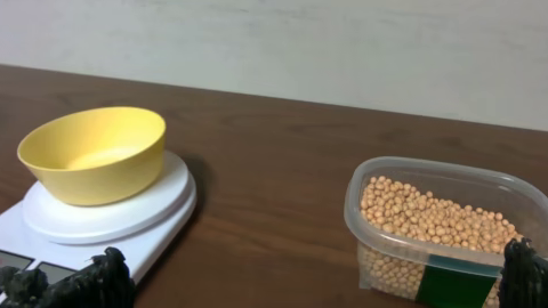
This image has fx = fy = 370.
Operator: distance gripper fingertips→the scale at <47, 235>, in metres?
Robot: 0.299 metres
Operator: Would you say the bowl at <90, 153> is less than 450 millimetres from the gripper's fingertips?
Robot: Yep
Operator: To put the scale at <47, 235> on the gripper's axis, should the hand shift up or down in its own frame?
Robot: Down
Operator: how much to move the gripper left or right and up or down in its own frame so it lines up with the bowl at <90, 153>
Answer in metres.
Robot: Left by 0.223 metres, down by 0.082 metres
